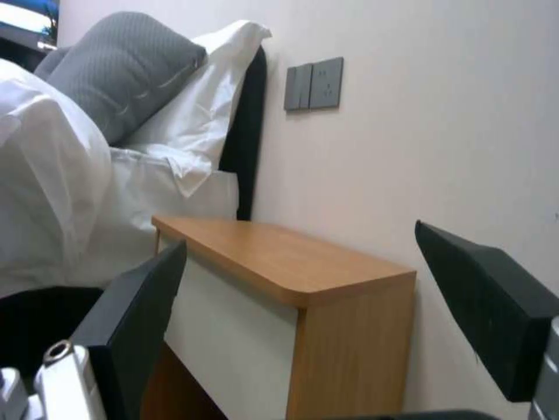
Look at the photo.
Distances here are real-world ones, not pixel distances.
- Euclidean distance point column 59, row 111 to point column 2, row 238: 17.9cm
- estimated depth of point column 202, row 254: 41.0cm
- closer to camera (point column 448, row 287 vs point column 321, row 258): point column 448, row 287
- measured distance point column 321, row 258 to point column 202, row 254: 20.0cm
- sensor-to-point column 72, row 298 distance: 54.7cm
- depth diff point column 432, row 118 - point column 2, row 238: 12.3cm
- measured depth of point column 59, row 111: 39.2cm
